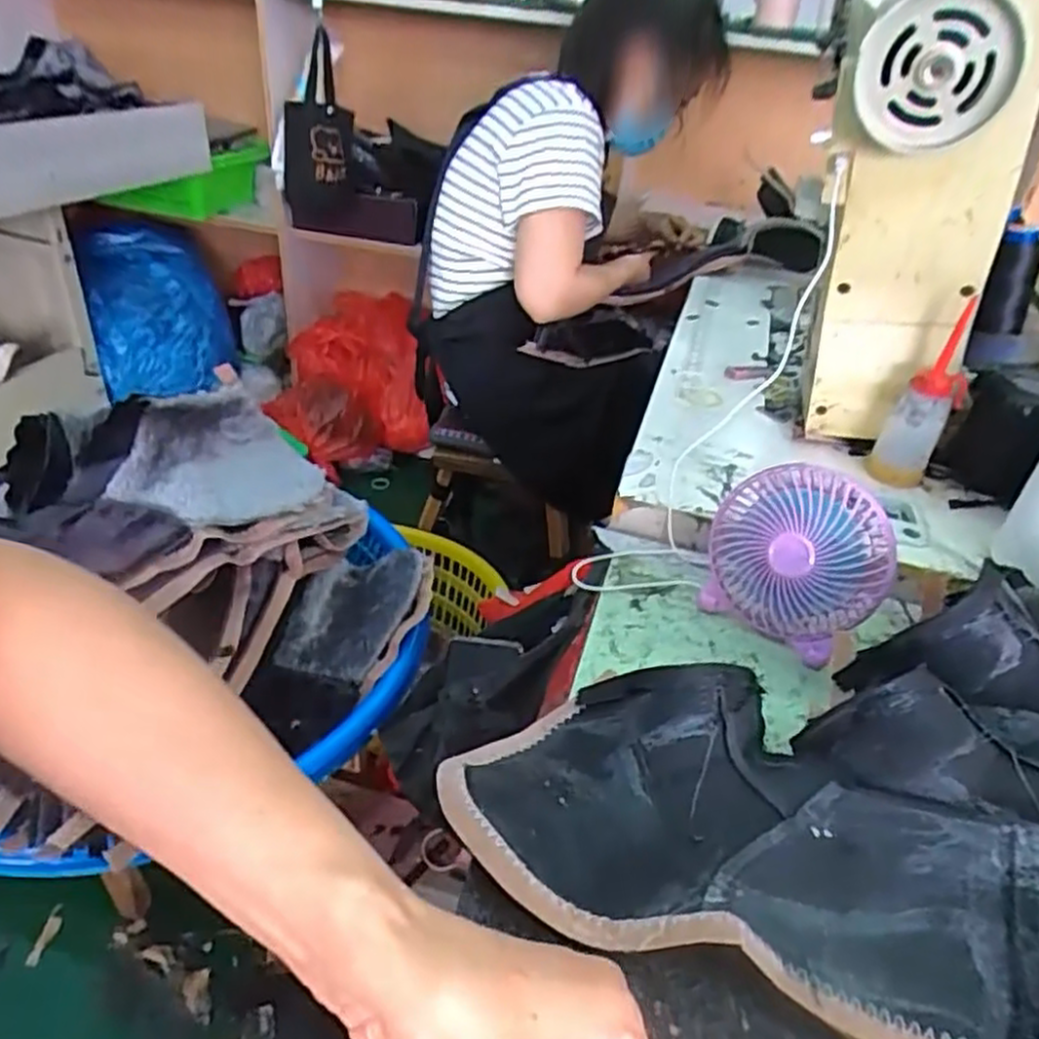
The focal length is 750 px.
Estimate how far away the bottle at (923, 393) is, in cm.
74.0
